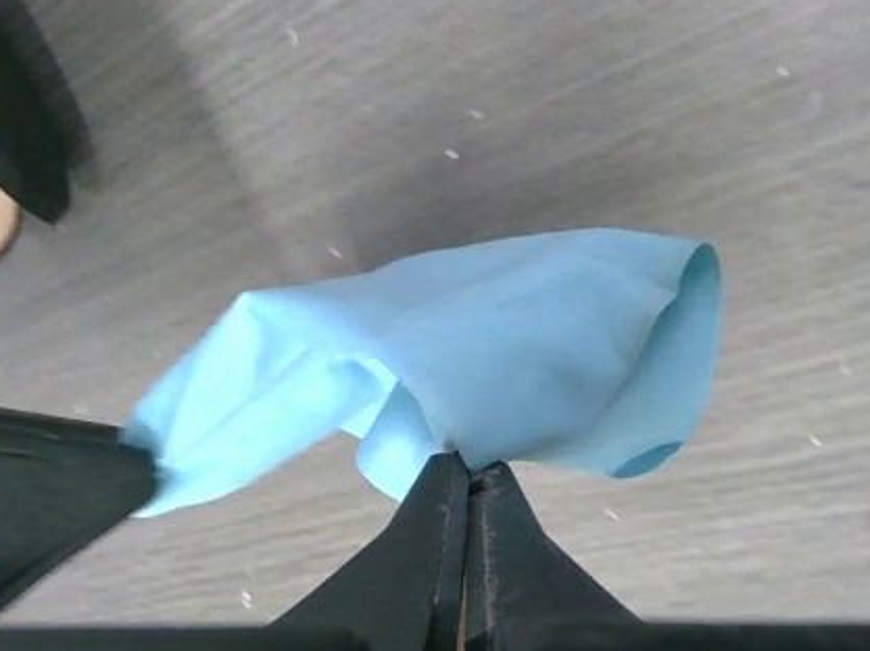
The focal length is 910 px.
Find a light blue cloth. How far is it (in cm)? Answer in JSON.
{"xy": [501, 380], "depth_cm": 14.2}
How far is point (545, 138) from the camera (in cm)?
21.2
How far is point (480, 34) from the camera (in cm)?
20.9
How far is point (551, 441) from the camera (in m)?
0.143
